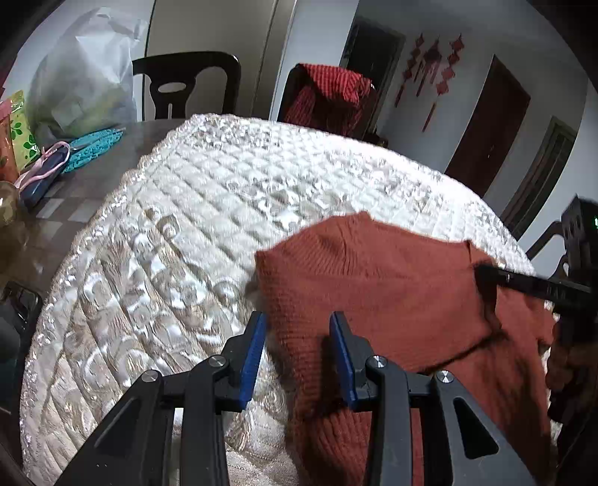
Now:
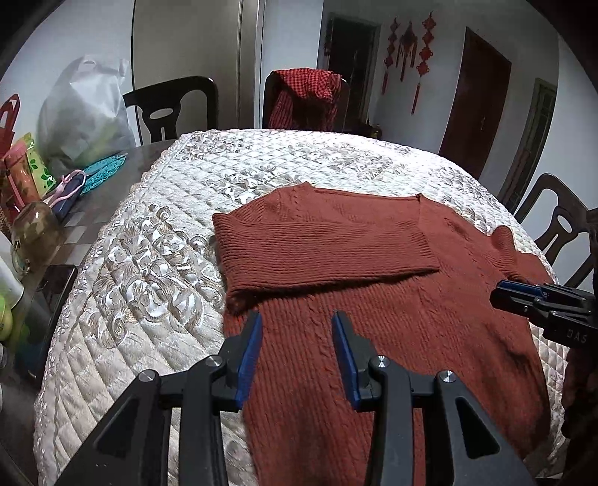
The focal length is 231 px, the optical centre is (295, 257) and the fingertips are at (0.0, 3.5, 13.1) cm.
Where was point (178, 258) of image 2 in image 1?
[197, 318]
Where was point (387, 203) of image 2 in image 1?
[443, 250]
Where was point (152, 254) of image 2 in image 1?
[152, 302]
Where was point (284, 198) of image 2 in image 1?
[346, 234]
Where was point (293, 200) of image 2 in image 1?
[356, 238]
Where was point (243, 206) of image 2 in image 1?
[291, 238]
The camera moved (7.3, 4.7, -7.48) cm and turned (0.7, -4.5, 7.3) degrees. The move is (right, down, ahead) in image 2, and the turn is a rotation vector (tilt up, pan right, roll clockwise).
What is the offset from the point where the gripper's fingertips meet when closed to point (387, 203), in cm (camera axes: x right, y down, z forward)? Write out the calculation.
Same point in image 1: (443, 250)
Lens distortion: too large to triangulate
Estimated depth: about 31.1 cm
Right of the camera: about 13.4 cm
Down from the camera: about -7.9 cm
Offset = (right, down, depth) - fingertips = (13.4, -7.9, 31.1) - (0.0, 3.5, 13.1) = (13.4, -11.4, 18.0) cm
Between the fingers? no
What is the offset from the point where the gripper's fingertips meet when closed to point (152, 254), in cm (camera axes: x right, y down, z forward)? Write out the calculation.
Same point in image 1: (152, 302)
Lens distortion: too large to triangulate
Estimated depth: about 21.7 cm
Right of the camera: about -15.7 cm
Down from the camera: about -0.3 cm
Offset = (right, down, depth) - fingertips = (-15.7, -0.3, 21.7) - (0.0, 3.5, 13.1) = (-15.7, -3.8, 8.6) cm
Between the fingers? no
